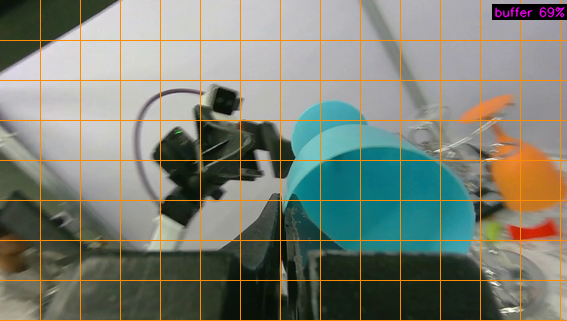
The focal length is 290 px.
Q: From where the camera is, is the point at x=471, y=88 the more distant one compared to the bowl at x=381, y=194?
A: Yes.
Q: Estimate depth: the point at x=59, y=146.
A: 0.742 m.
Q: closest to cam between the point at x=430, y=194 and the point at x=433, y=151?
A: The point at x=430, y=194.
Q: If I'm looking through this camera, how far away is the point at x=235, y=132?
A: 0.346 m.
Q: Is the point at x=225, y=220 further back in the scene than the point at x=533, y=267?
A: Yes.
